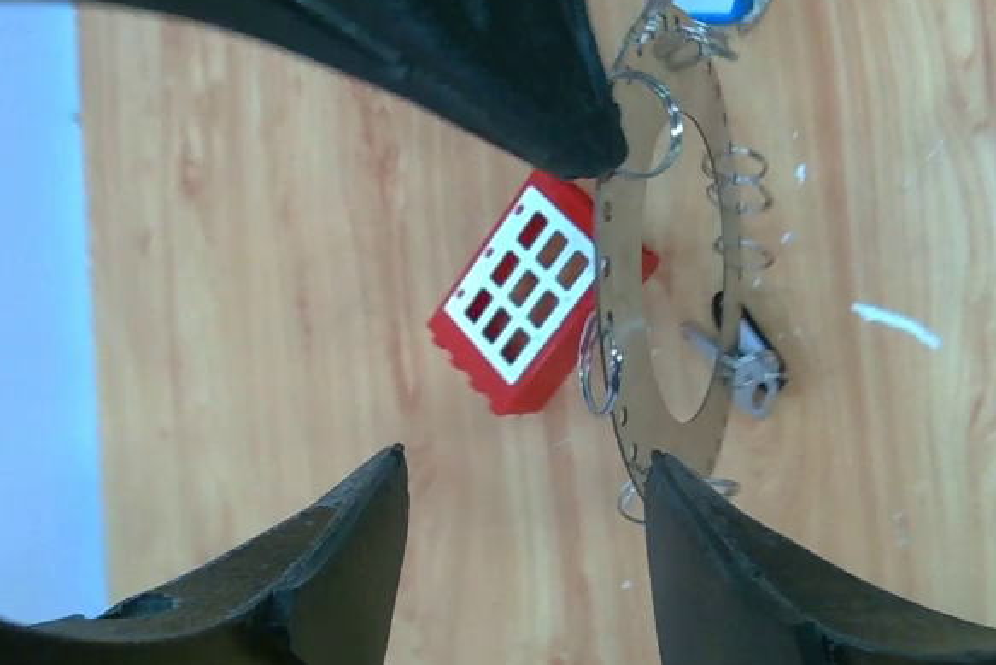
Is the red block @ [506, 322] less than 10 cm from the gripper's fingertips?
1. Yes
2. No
2.
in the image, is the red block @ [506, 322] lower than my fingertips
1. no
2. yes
1.
